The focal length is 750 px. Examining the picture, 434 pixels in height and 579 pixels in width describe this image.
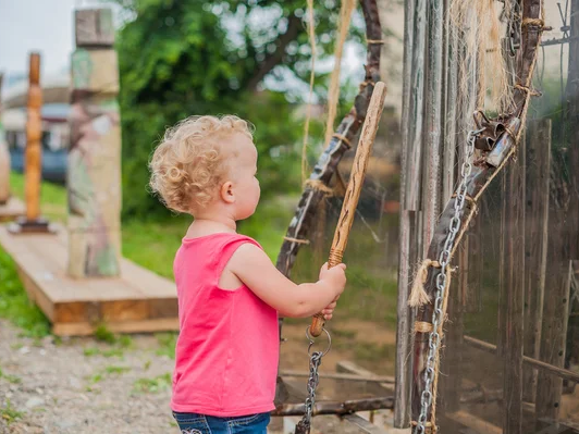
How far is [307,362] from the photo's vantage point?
417cm

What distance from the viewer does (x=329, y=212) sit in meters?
3.51

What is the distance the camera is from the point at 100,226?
18.9ft

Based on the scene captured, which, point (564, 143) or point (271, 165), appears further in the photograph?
point (271, 165)

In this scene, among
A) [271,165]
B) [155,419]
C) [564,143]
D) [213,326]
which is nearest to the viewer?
[213,326]

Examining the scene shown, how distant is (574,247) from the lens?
2627 millimetres

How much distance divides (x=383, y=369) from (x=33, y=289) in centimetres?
323

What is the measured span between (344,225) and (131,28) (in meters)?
8.81

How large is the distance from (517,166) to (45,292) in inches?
151

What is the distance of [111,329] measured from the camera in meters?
5.30

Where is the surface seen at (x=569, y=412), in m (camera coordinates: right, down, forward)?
(1.04, 0.73, 2.79)

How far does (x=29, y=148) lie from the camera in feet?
27.9

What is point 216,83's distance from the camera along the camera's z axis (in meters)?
10.3

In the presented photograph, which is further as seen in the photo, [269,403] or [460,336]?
[460,336]

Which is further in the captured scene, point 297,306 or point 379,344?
point 379,344

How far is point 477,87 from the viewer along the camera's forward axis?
243 centimetres

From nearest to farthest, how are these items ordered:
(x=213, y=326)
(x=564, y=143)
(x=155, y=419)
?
(x=213, y=326) → (x=564, y=143) → (x=155, y=419)

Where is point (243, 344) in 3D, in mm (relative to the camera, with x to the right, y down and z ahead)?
(-129, 355, 2080)

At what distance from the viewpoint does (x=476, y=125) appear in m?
2.20

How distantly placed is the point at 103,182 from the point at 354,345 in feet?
8.54

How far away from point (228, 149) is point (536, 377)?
1.49 meters

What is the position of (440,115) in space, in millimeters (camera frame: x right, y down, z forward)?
(523, -351, 2604)

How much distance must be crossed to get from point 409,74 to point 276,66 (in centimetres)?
789
